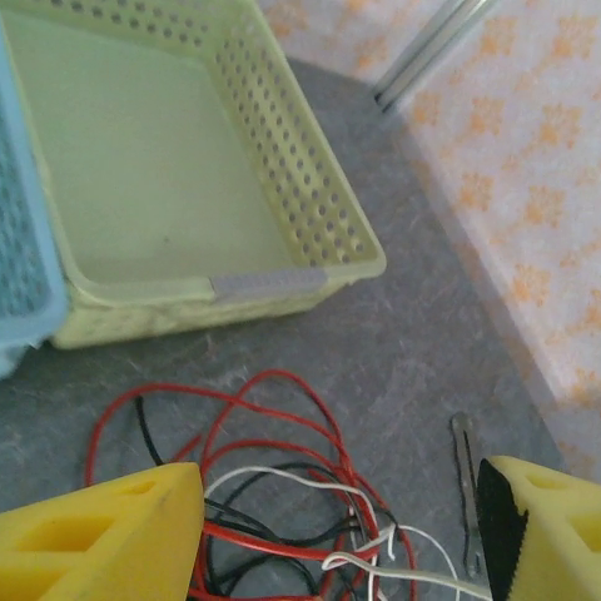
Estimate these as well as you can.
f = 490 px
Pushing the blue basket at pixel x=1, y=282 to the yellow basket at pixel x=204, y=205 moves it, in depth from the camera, farther
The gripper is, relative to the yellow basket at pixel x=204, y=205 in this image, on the right.
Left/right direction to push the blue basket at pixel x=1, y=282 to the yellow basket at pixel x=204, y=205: right.
